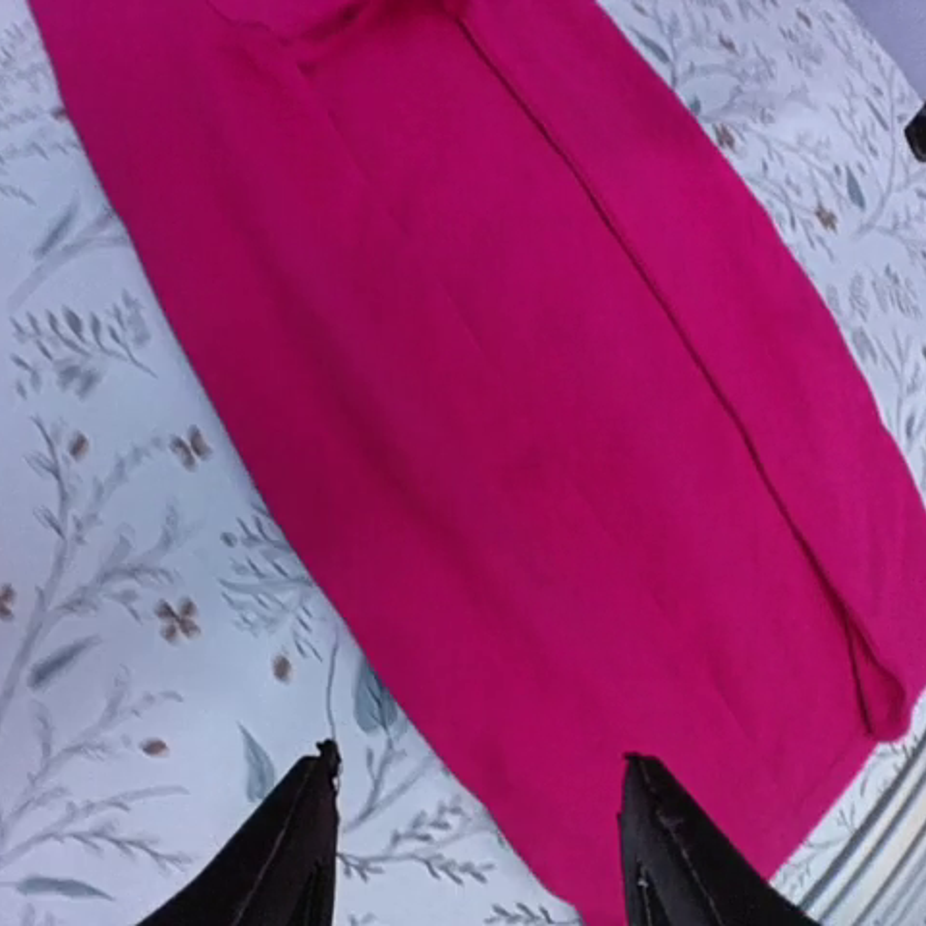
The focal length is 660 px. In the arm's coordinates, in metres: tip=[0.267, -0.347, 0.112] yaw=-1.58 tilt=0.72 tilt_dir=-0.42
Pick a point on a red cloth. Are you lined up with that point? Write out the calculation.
Red cloth: pixel (544, 404)
Spot straight below the gripper: (361, 686)
Offset right in the image ≈ 0.062 m
Offset up in the image ≈ 0.097 m
Image right, in the arm's axes = (cos(yaw), sin(yaw)) = (cos(-1.58), sin(-1.58)) = (-0.009, -1.000)
Image up, in the arm's axes = (-sin(yaw), cos(yaw)) = (1.000, -0.009)
Move = offset right × image right + offset up × image up = 0.062 × (-0.009, -1.000) + 0.097 × (1.000, -0.009) = (0.096, -0.063) m
Target = tip + move = (0.267, -0.347) + (0.096, -0.063) = (0.363, -0.410) m
Distance to move = √(0.096² + (-0.063)²) = 0.115 m
Lined up (within 0.02 m)? 0.115 ≥ 0.02, so no
